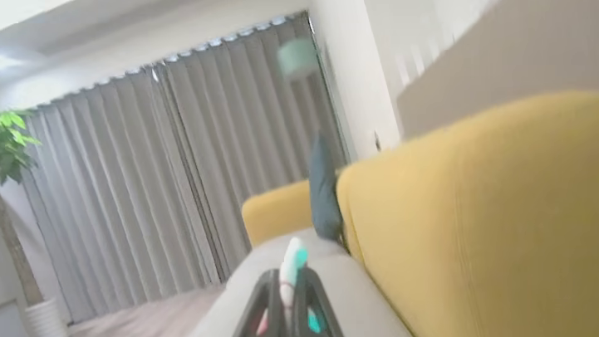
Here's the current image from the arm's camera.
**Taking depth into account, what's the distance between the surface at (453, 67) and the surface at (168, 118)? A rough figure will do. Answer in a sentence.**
They're about 3.1 m apart.

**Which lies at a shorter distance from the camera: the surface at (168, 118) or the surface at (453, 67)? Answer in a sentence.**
The surface at (453, 67) is the nearer one.

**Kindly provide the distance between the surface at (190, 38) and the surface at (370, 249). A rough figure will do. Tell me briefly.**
approx 3.2 m

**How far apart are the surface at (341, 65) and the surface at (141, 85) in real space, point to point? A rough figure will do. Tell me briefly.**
About 1.9 m.

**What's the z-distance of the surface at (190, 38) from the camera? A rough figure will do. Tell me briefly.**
3.8 m, roughly.

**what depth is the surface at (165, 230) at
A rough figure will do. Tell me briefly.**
Looks like 3.7 m.

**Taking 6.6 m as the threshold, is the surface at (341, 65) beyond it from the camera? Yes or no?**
no

